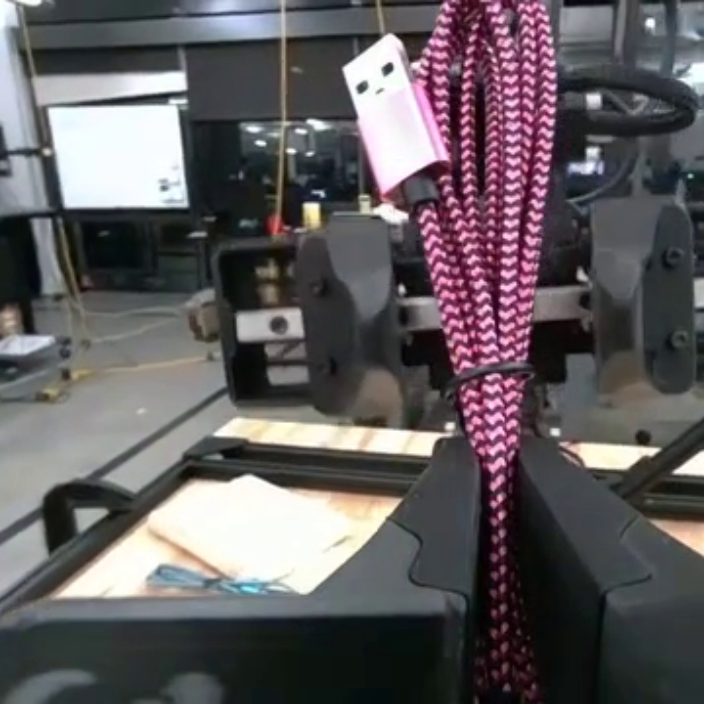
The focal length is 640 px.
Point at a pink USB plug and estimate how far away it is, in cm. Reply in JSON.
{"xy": [405, 147], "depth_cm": 10.7}
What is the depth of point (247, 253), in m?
0.22
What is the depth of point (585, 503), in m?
0.08
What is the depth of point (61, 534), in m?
0.67
